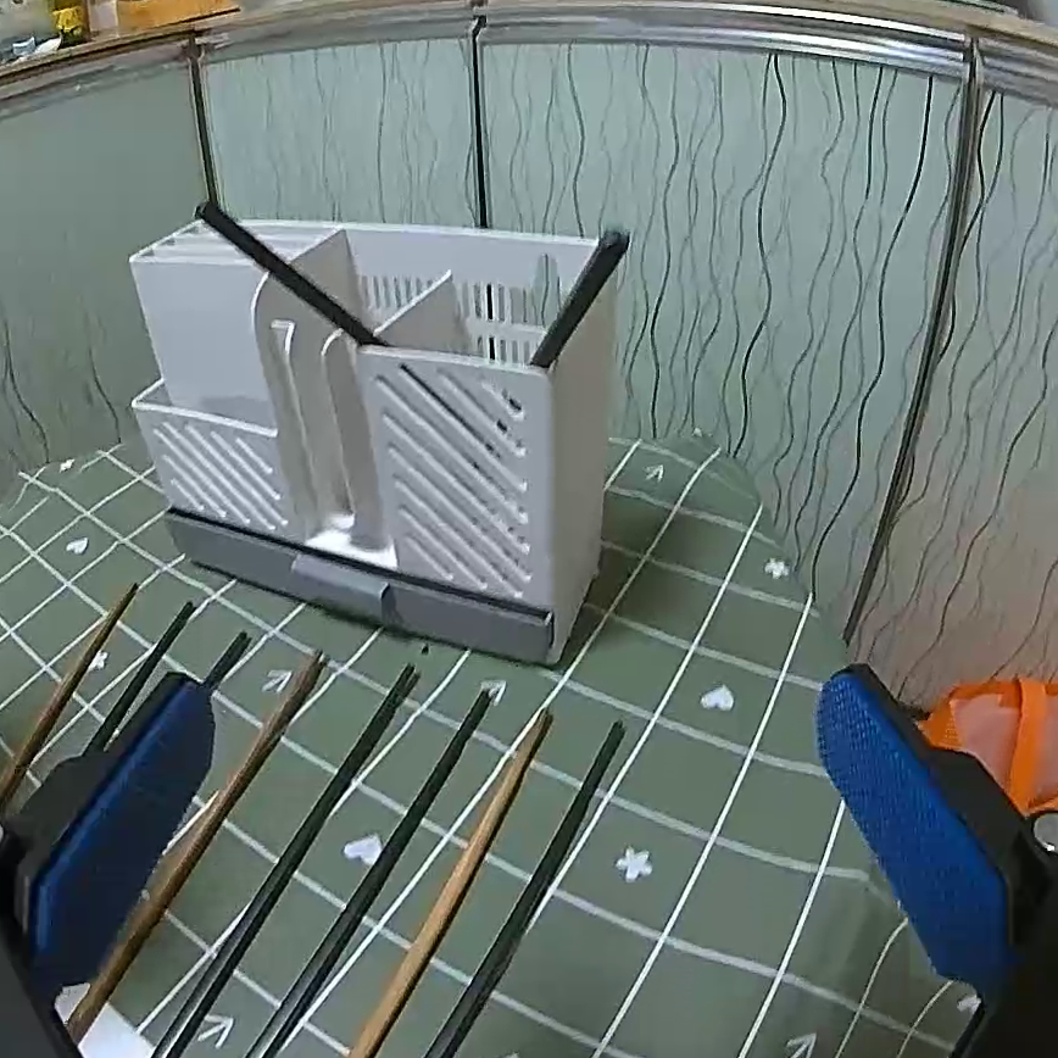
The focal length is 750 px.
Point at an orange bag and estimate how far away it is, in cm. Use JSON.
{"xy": [1056, 744], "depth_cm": 48.3}
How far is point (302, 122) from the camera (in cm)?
79.0
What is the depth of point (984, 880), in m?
0.061
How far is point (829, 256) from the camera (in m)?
0.567
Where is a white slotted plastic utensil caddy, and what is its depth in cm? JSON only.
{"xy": [419, 480], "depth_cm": 31.8}
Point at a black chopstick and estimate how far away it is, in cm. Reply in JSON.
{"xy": [366, 892], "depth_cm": 25.9}
